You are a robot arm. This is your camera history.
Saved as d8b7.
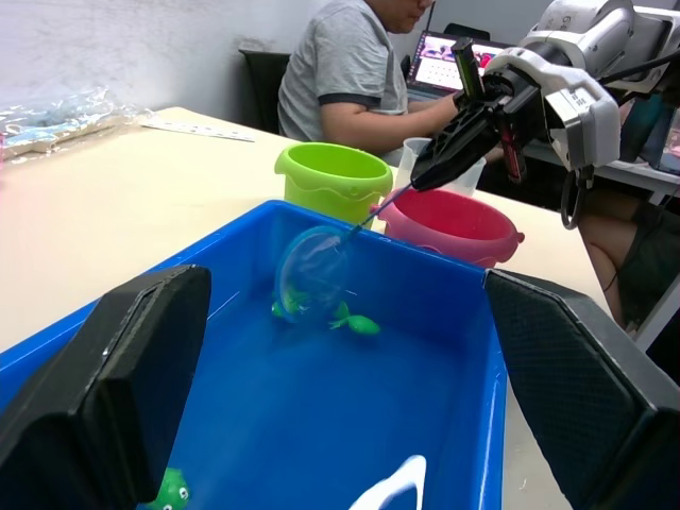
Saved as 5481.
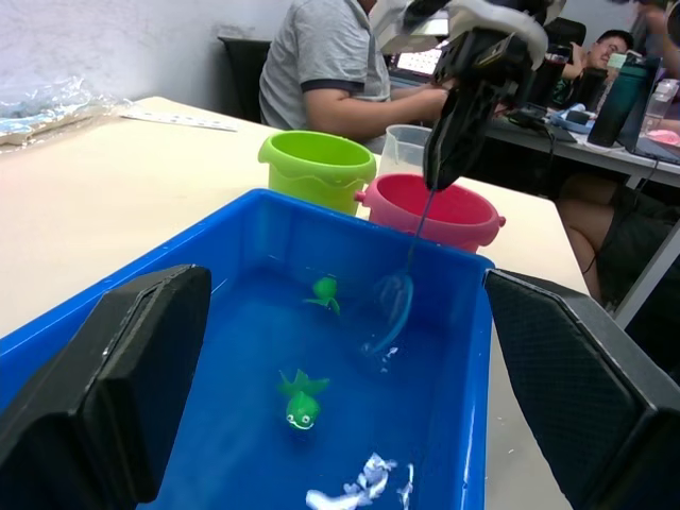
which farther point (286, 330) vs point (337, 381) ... Point (286, 330)
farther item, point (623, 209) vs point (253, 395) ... Point (623, 209)
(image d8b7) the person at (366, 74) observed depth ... 856 mm
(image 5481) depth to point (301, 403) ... 215 mm
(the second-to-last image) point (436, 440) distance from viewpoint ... 223 mm
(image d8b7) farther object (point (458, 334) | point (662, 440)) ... Point (458, 334)
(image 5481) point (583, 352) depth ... 63 mm
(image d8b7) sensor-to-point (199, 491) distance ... 182 mm
